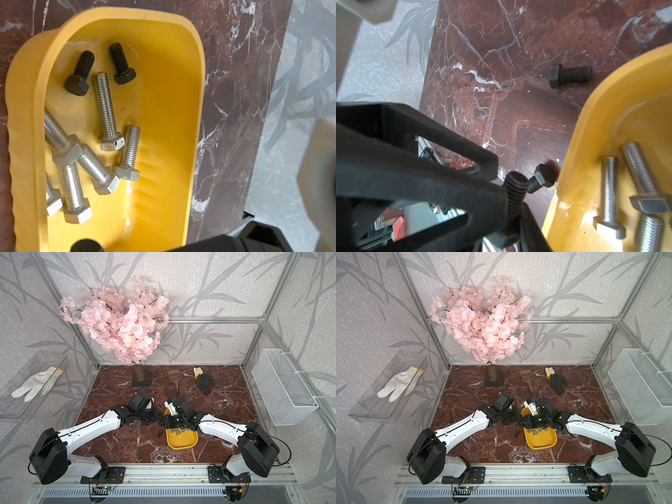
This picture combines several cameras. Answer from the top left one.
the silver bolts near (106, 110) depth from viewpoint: 23.0 centimeters
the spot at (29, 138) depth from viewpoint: 13.2 centimeters
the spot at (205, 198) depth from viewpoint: 48.6 centimeters
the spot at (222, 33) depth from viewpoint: 41.1 centimeters
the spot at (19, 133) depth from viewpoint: 14.5 centimeters
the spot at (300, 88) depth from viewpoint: 68.2 centimeters
